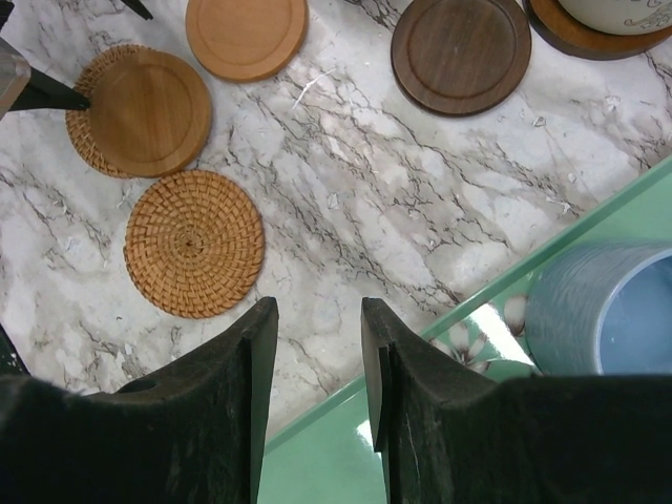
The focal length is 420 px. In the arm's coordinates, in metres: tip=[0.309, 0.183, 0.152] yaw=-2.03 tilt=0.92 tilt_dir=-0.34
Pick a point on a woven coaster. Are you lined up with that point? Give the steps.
Woven coaster: at (194, 231)
Going straight down, the gripper lands at: (354, 287)
Offset right in the picture ≈ -0.115 m
Offset up in the picture ≈ 0.040 m
Picture right, in the arm's axes = (cos(yaw), sin(yaw)) = (cos(-2.03), sin(-2.03)) = (-0.443, -0.896)
Picture up, in the arm's axes = (-sin(yaw), cos(yaw)) = (0.896, -0.443)
Move = offset right × picture right + offset up × picture up = -0.115 × (-0.443, -0.896) + 0.040 × (0.896, -0.443) = (0.087, 0.085) m
Target = tip + move = (0.309, 0.183) + (0.087, 0.085) = (0.396, 0.268) m
Distance to move = √(0.087² + 0.085²) = 0.122 m
Lined up (within 0.02 m)? 0.122 ≥ 0.02, so no
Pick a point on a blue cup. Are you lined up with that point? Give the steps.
Blue cup: at (599, 315)
Going straight down, the gripper lands at: (354, 287)
Offset right in the picture ≈ 0.117 m
Offset up in the picture ≈ -0.008 m
Picture right, in the arm's axes = (cos(yaw), sin(yaw)) = (cos(-2.03), sin(-2.03)) = (-0.443, -0.896)
Picture up, in the arm's axes = (-sin(yaw), cos(yaw)) = (0.896, -0.443)
Move = offset right × picture right + offset up × picture up = 0.117 × (-0.443, -0.896) + (-0.008) × (0.896, -0.443) = (-0.059, -0.101) m
Target = tip + move = (0.309, 0.183) + (-0.059, -0.101) = (0.250, 0.082) m
Distance to move = √((-0.059)² + (-0.101)²) = 0.117 m
Lined up (within 0.02 m)? 0.117 ≥ 0.02, so no
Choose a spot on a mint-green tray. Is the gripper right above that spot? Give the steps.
Mint-green tray: at (320, 461)
Going straight down, the gripper lands at: (354, 287)
Offset right in the picture ≈ -0.024 m
Offset up in the picture ≈ -0.121 m
Picture right, in the arm's axes = (cos(yaw), sin(yaw)) = (cos(-2.03), sin(-2.03)) = (-0.443, -0.896)
Picture up, in the arm's axes = (-sin(yaw), cos(yaw)) = (0.896, -0.443)
Move = offset right × picture right + offset up × picture up = -0.024 × (-0.443, -0.896) + (-0.121) × (0.896, -0.443) = (-0.098, 0.075) m
Target = tip + move = (0.309, 0.183) + (-0.098, 0.075) = (0.211, 0.258) m
Distance to move = √((-0.098)² + 0.075²) = 0.123 m
Lined up (within 0.02 m)? 0.123 ≥ 0.02, so no
